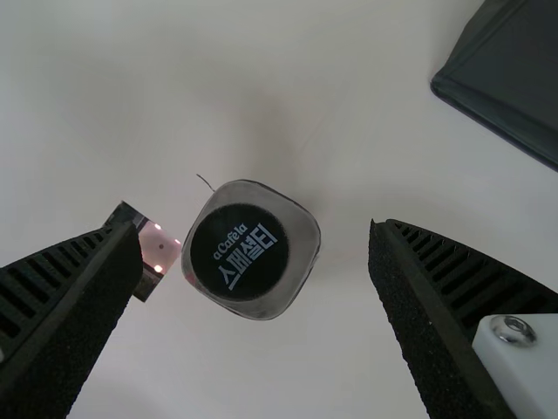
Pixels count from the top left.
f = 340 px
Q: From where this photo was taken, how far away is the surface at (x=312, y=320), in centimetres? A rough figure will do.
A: 29 cm
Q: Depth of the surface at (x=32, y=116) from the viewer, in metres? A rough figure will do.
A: 0.31 m
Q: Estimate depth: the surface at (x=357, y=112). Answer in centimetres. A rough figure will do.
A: 30 cm
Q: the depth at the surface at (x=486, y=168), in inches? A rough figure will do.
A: 12 in
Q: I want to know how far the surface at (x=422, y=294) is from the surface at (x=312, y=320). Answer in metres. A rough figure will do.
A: 0.22 m
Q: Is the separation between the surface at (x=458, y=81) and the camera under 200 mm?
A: no
